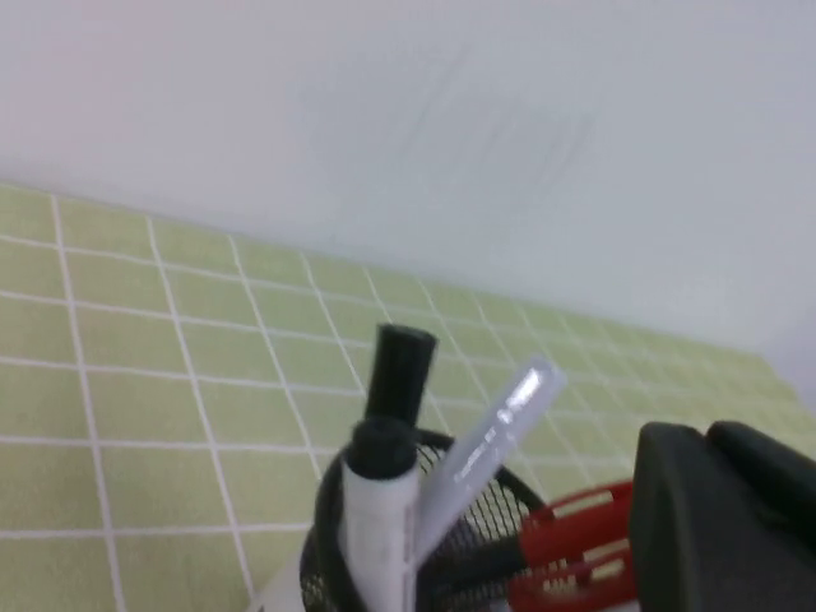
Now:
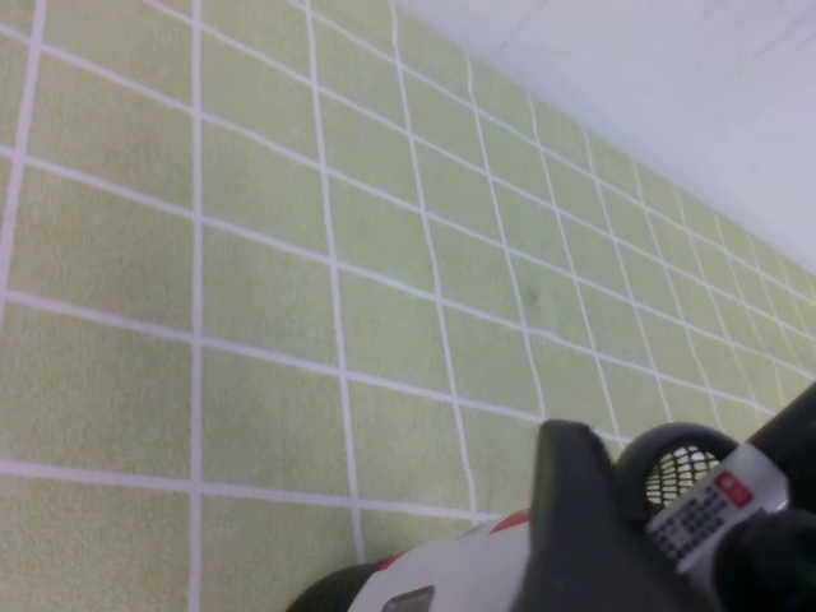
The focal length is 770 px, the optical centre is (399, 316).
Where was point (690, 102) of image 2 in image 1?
[496, 236]
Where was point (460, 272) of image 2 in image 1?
[327, 423]
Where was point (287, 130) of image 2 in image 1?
[157, 358]
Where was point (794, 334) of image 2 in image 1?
[657, 390]
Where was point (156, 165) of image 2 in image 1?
[55, 415]
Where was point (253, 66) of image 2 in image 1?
[121, 319]
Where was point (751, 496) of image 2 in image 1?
moved
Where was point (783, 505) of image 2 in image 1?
on the gripper
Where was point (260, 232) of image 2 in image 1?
[148, 440]
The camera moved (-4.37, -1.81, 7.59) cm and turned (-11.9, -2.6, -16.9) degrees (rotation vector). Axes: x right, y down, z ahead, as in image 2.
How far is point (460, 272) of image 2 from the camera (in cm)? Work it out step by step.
Same point in image 1: (327, 423)
Lens distortion: small
With the camera's turn undone = (327, 423) rotated by (11.9, 2.6, 16.9) degrees = (358, 244)
Shift in x = 358 - 460 = -102 px
Pixels from centre = 358 - 399 = -41 px
Depth = (focal length · move right - pixels from centre · move ahead) / shift = (770 · (-4.37) - (-41) · 7.59) / (-102) = (-3364.9 - (-311.19)) / (-102) = -3053.71 / (-102) = 29.9 cm
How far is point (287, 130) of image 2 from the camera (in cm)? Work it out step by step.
Same point in image 1: (157, 358)
Lens distortion: small
With the camera's turn undone = (157, 358) rotated by (11.9, 2.6, 16.9) degrees = (212, 132)
Shift in x = 212 - 287 = -75 px
Pixels from centre = 212 - 399 = -187 px
Depth = (focal length · move right - pixels from centre · move ahead) / shift = (770 · (-4.37) - (-187) · 7.59) / (-75) = (-3364.9 - (-1419.33)) / (-75) = -1945.57 / (-75) = 25.9 cm
